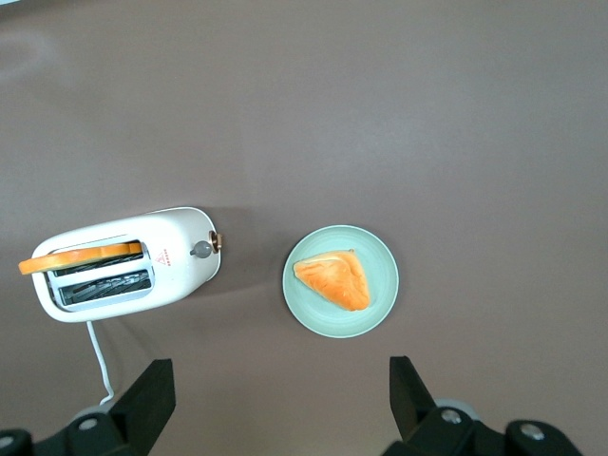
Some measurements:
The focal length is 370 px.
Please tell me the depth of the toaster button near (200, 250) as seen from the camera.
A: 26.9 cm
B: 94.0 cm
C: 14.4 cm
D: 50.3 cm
D
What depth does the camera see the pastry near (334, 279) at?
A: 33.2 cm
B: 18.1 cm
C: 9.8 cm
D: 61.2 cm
D
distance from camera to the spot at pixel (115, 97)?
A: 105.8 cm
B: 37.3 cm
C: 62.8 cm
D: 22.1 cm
C
